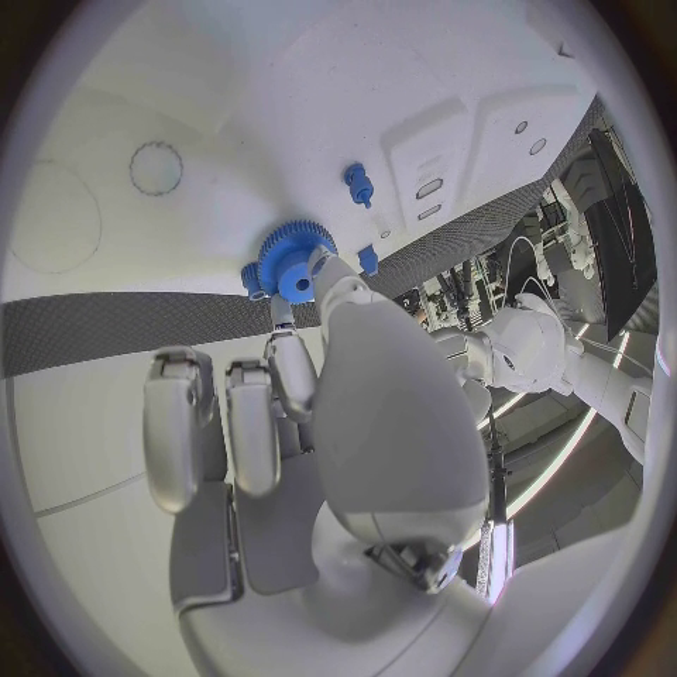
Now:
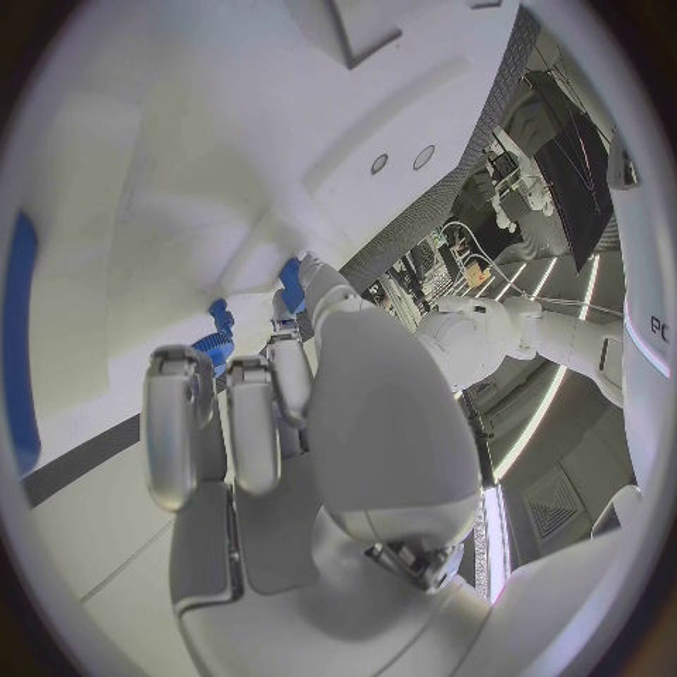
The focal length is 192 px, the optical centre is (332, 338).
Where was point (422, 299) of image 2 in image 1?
[466, 316]
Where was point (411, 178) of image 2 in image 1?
[521, 161]
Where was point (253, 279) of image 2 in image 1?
[399, 166]
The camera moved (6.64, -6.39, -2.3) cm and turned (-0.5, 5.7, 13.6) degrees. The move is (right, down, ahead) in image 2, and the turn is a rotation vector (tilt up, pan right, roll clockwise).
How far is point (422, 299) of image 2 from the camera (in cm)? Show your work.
Same point in image 1: (466, 316)
Lens distortion: too large to triangulate
Estimated depth ≈ 69.4 cm
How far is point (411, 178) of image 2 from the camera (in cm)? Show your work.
Same point in image 1: (521, 161)
Lens distortion: too large to triangulate
Estimated depth ≈ 13.4 cm
